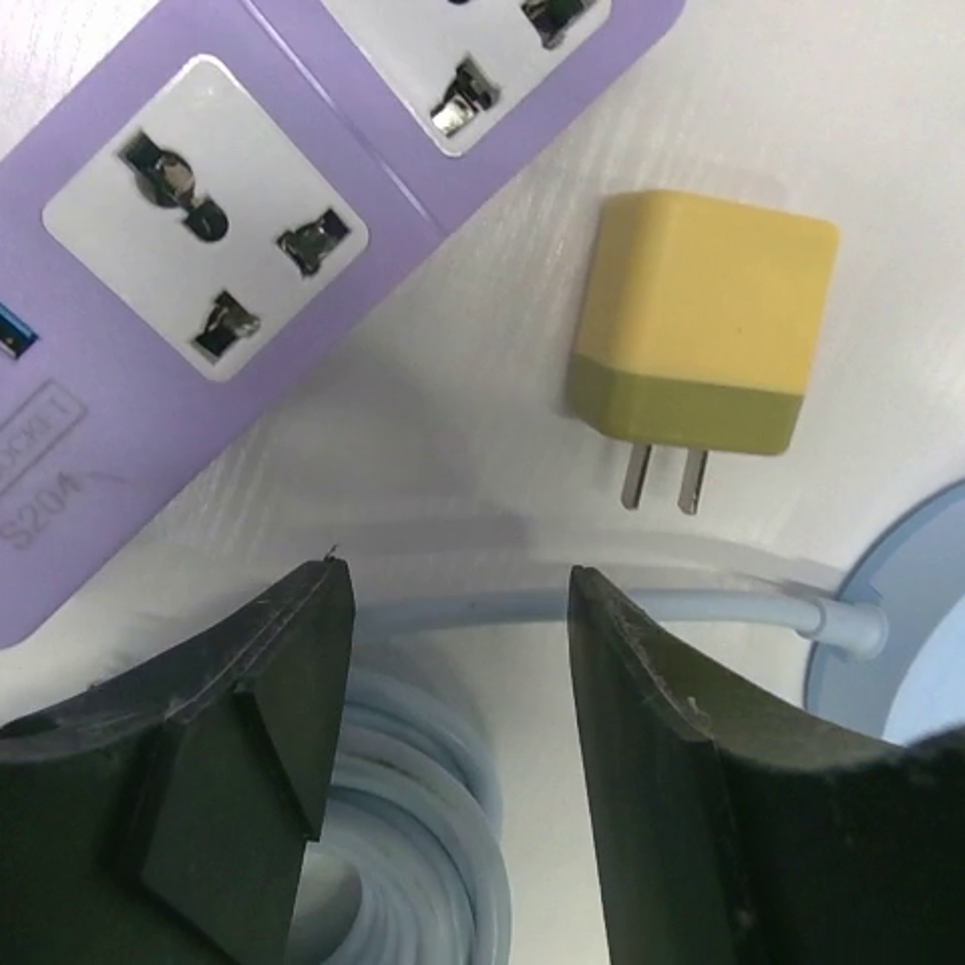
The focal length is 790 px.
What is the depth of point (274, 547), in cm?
16.4
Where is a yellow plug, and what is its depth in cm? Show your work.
Pixel: (694, 352)
Endpoints: (577, 331), (807, 381)
Apparent size = √((807 − 577)² + (381 − 331)²) = 235 px
Actual size ≈ 4.4 cm
Distance from the camera = focal length × actual size ÷ apparent size = 790 × 4.4 ÷ 235 = 14.8 cm
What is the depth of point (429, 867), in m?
0.15
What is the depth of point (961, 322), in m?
0.18
